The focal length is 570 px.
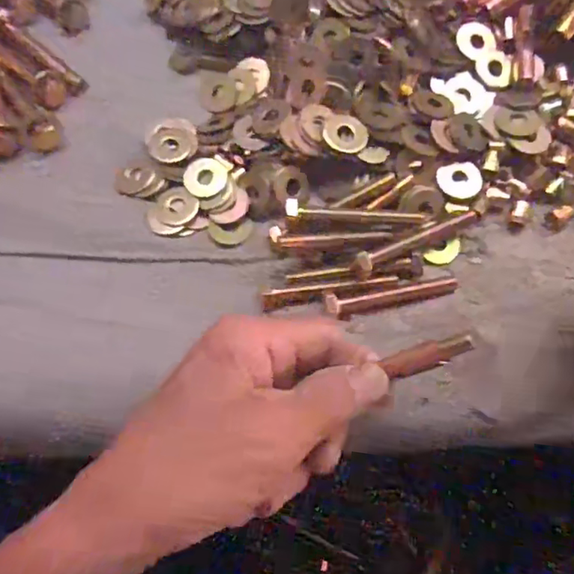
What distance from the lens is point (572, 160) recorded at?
0.907 ft

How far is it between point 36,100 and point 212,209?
114 millimetres

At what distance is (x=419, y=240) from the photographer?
0.27m

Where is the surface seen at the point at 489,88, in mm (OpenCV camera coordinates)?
(102, -101, 286)

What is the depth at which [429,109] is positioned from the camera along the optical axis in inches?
10.87

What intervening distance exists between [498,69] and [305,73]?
0.321ft

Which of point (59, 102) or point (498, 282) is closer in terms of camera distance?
point (498, 282)

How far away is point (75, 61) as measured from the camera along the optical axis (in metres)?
0.31

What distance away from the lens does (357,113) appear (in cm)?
27.1

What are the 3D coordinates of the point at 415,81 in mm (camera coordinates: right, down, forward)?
(64, -102, 282)

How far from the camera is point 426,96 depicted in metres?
0.28

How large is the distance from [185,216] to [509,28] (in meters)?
0.20

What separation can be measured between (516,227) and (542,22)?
10.8cm

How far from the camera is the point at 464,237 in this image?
0.28 metres

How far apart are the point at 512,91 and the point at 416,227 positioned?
0.09 metres

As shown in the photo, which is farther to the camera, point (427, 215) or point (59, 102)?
point (59, 102)

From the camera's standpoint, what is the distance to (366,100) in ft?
0.90

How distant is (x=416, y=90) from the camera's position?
27.9 centimetres

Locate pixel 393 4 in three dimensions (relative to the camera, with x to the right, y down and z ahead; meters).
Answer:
(0.053, -0.141, 0.283)

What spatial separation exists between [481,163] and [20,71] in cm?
24.2
